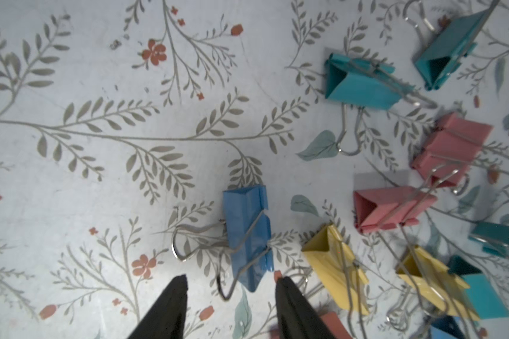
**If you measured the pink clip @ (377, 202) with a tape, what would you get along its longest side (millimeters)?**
about 52 millimeters

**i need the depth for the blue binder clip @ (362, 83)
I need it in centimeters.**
about 12.1 centimeters

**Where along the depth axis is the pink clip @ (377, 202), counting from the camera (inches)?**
about 5.1 inches

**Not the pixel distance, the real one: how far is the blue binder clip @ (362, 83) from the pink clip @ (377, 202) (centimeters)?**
about 7.1 centimeters

